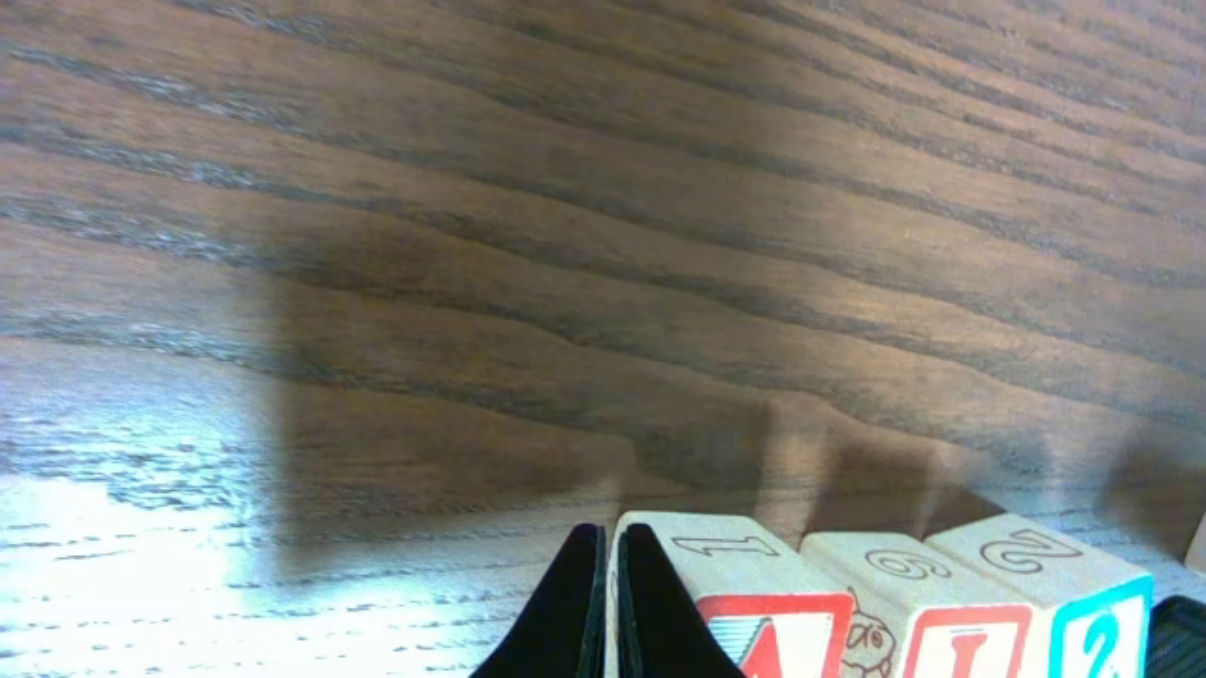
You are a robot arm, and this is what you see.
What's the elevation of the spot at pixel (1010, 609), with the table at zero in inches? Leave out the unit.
1.2
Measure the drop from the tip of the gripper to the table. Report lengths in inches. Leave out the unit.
0.6
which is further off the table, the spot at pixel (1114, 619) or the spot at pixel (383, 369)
spot at pixel (1114, 619)
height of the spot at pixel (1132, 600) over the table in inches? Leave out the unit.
1.2
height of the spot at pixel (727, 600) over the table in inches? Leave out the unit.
1.2
